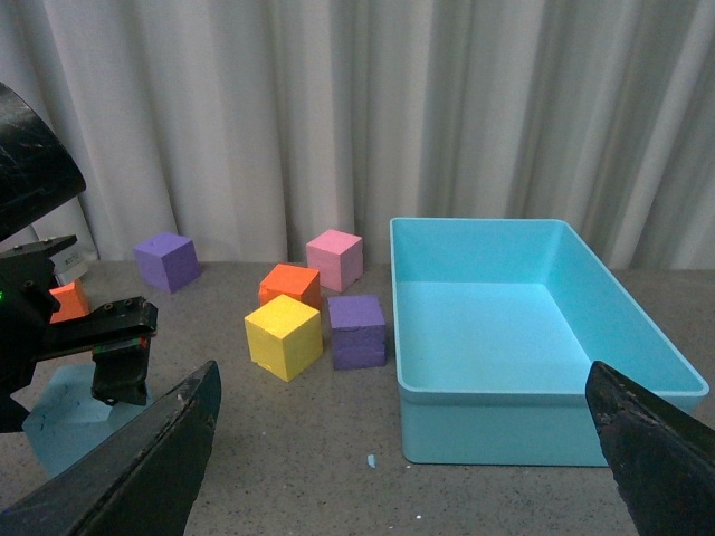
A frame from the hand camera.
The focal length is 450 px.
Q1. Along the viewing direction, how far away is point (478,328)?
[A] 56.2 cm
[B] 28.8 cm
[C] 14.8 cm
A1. A

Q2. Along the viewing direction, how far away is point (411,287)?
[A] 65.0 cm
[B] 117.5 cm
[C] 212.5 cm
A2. A

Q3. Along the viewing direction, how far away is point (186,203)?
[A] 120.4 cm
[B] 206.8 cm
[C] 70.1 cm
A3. C

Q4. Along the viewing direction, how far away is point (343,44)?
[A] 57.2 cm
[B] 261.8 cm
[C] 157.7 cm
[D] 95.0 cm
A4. A

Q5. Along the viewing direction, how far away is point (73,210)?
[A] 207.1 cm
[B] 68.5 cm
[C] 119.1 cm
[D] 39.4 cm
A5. B

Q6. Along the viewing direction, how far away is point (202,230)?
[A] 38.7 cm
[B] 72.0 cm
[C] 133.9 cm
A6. B

